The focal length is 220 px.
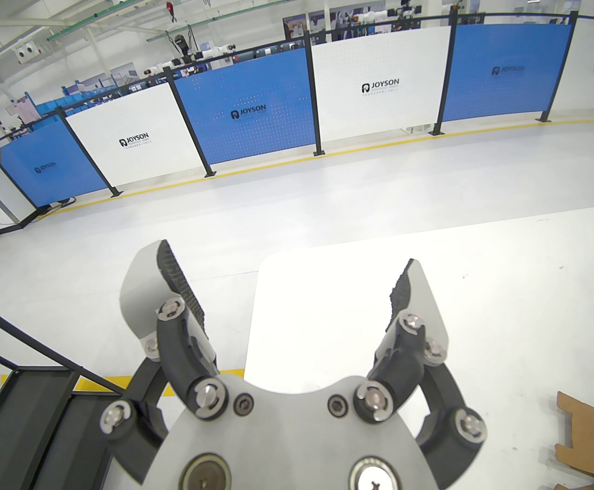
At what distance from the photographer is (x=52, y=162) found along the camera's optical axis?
8.712 ft

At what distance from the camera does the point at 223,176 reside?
277.9 cm

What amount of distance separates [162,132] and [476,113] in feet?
12.557

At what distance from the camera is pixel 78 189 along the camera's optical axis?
2947 millimetres

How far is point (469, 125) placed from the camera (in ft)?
8.514

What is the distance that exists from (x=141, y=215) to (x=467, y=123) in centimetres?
405.3

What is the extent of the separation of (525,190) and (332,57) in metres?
2.144

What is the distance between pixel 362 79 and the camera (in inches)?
90.83

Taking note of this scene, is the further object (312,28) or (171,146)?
(312,28)

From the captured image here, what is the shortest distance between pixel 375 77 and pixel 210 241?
243.3cm

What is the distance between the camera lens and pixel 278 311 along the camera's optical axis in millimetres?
401

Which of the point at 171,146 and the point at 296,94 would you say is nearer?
the point at 296,94

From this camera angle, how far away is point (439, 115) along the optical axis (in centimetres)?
254.5

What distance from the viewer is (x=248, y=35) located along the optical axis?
3.961 m

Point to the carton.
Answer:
[575, 435]

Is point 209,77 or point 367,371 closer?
point 367,371

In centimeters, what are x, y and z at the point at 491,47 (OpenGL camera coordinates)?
(212.3, 214.4, -203.6)

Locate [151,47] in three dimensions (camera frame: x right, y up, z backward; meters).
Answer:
(-2.628, 3.903, -3.928)
